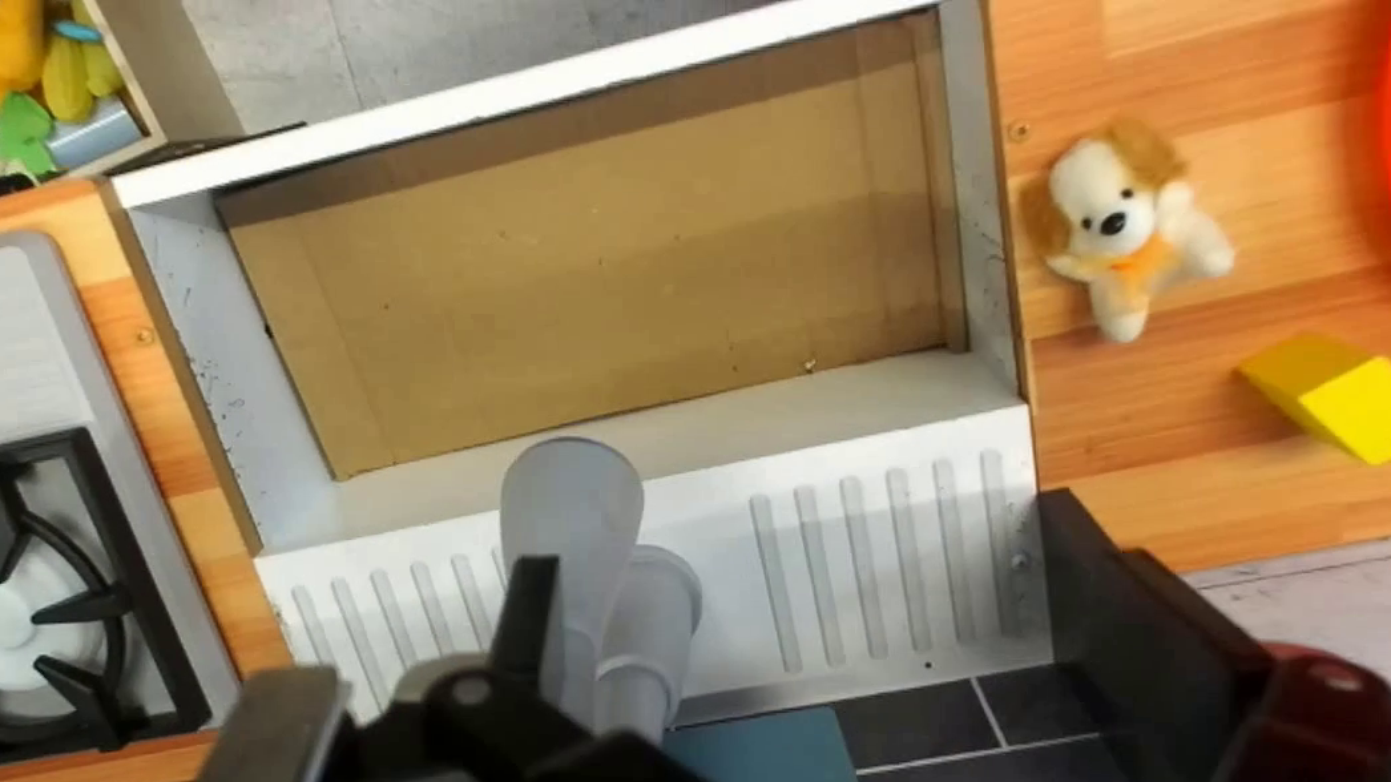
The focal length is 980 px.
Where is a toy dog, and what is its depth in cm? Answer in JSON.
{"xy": [1123, 234], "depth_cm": 31.0}
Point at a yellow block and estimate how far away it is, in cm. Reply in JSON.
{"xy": [1335, 387], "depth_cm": 31.5}
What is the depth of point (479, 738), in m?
0.105
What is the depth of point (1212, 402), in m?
0.357
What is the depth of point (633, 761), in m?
0.093
